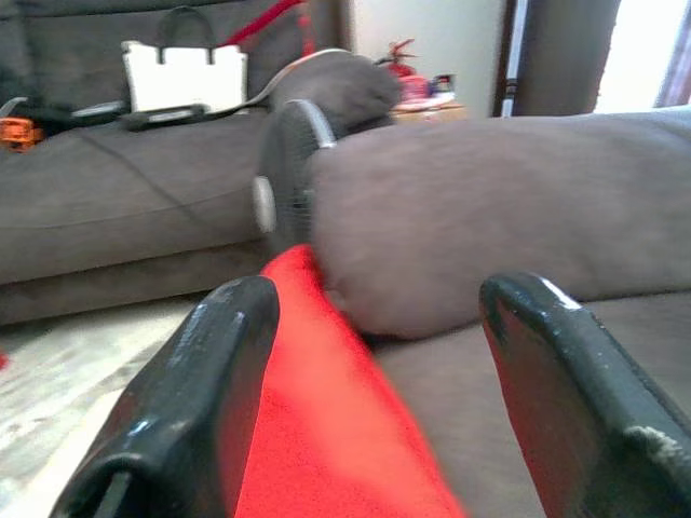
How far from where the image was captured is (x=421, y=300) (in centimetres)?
38.4

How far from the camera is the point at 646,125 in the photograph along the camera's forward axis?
51.3 centimetres

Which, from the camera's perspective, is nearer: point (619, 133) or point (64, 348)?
point (619, 133)

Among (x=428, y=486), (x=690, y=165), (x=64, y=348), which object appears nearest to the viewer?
(x=428, y=486)

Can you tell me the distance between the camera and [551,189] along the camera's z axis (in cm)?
42.2

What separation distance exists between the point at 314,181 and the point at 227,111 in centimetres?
71.8

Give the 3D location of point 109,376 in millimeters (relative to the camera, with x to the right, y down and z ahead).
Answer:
(-505, 263, 935)

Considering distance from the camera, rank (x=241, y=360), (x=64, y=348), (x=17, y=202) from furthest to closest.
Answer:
(x=64, y=348) > (x=17, y=202) > (x=241, y=360)

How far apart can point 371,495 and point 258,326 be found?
0.223 metres

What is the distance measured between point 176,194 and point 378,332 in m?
0.645

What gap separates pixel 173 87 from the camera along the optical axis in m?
1.078

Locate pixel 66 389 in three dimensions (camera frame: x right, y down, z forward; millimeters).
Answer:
(-582, 284, 911)

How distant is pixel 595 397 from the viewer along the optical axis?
6.1 cm

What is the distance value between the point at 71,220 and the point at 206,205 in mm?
265

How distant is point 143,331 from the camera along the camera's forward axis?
3.441 feet

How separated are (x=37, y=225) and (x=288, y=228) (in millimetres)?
542

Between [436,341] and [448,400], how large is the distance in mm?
62

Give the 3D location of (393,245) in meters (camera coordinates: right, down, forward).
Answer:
(0.043, -0.007, 0.388)

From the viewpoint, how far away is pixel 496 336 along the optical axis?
0.097 metres

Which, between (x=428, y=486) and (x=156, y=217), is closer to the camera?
(x=428, y=486)

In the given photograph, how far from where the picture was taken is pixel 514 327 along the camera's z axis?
85 mm

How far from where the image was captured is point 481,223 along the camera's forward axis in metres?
0.399
